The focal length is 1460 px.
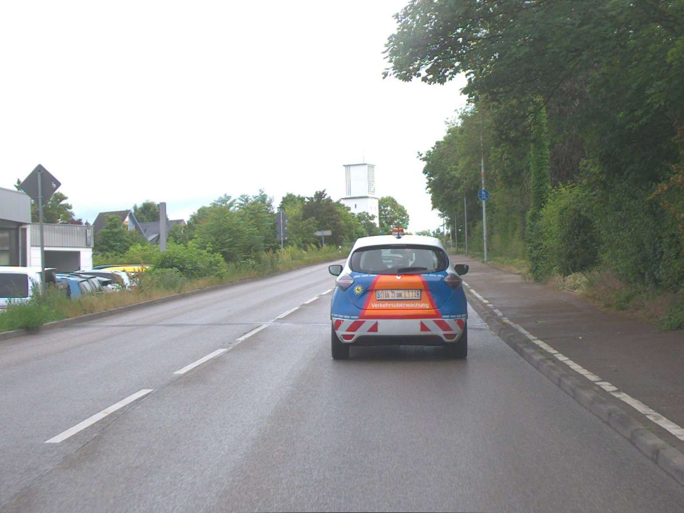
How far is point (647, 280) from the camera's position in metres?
27.0

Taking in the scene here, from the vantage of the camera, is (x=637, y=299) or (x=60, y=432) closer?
(x=60, y=432)

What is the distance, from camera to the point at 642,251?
26017mm

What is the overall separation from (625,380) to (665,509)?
20.0 feet

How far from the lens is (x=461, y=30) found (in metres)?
23.9

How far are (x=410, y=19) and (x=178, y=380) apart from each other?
10886 millimetres

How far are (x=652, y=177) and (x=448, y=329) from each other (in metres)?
10.0

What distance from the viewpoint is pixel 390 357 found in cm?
1722

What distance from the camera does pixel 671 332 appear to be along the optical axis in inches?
781

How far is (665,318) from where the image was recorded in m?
22.9

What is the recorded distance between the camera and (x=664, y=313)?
74.7 feet

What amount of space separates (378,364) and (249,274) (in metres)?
36.3

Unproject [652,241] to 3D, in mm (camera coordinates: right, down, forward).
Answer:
(5472, -267, 25750)

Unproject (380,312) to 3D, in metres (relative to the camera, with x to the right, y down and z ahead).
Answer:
(0.46, 0.66, 17.30)

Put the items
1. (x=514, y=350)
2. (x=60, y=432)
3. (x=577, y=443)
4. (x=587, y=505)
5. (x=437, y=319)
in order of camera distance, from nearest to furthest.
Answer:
(x=587, y=505) < (x=577, y=443) < (x=60, y=432) < (x=437, y=319) < (x=514, y=350)

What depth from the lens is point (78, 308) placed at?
28.0m

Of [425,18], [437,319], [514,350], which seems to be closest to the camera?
[437,319]

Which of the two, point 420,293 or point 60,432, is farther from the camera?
point 420,293

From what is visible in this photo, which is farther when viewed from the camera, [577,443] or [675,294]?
[675,294]

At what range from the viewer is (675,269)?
921 inches

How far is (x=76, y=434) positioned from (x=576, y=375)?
5760mm

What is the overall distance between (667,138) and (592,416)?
594 inches

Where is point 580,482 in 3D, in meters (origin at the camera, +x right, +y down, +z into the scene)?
(1.50, 1.41, 9.17)
